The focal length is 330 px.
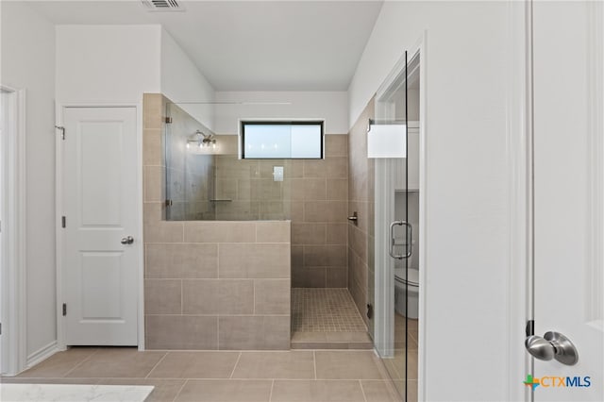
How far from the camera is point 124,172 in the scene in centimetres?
278

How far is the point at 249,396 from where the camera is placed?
6.92 ft

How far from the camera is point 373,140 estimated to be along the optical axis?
274cm

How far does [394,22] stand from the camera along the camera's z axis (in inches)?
84.8

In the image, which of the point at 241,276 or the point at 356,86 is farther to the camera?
the point at 356,86

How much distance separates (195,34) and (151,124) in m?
0.90

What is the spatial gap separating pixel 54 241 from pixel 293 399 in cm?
229

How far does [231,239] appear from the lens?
279 cm

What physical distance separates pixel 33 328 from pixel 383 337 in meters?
2.64

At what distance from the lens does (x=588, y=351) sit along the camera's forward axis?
713 millimetres

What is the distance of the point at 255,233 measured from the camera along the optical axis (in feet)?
9.18

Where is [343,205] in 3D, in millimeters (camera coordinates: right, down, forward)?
(554, 57, 4480)

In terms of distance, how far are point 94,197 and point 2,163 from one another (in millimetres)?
631

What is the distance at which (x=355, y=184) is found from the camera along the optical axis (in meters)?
3.77

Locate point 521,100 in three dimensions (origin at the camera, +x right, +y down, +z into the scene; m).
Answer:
(0.60, -0.28, 0.91)

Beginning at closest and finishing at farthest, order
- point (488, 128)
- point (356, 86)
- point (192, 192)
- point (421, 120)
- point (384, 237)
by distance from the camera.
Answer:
1. point (488, 128)
2. point (421, 120)
3. point (384, 237)
4. point (192, 192)
5. point (356, 86)

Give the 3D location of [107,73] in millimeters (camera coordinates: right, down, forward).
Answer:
(-1621, -1064, 2762)

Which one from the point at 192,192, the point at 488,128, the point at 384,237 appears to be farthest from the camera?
the point at 192,192

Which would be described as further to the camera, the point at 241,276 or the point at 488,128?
the point at 241,276

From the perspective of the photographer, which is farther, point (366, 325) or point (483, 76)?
point (366, 325)

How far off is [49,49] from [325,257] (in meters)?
3.59

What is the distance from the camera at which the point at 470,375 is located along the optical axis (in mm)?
1187

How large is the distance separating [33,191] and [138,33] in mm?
1502
